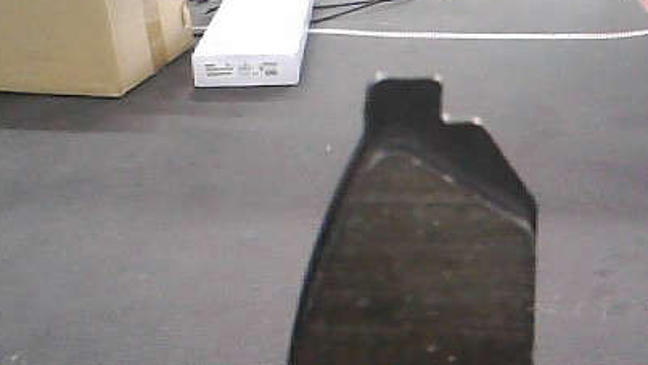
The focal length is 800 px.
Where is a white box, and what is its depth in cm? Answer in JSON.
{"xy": [251, 45], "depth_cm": 107.6}
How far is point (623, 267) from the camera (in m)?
0.660
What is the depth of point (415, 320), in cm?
11.6
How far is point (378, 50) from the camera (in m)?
1.217
